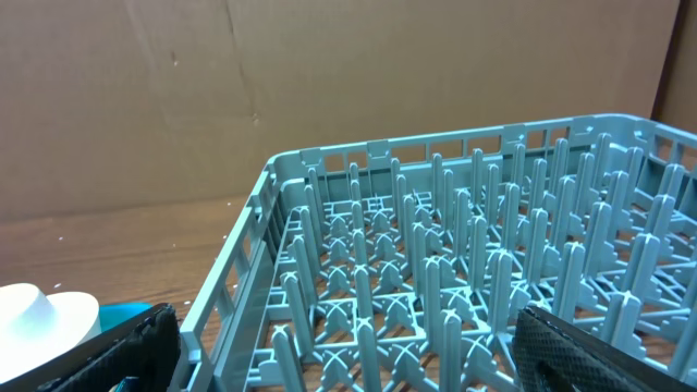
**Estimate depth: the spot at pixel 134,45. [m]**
Close to 0.527 metres.

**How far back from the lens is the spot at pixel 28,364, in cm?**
Around 27.0 centimetres.

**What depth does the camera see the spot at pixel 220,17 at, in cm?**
Its depth is about 51.3 centimetres.

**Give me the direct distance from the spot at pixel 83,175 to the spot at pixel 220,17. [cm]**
Roughly 38.0 centimetres in a straight line.

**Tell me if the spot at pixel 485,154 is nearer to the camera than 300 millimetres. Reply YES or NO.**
NO

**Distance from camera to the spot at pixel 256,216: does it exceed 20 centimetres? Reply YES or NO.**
YES

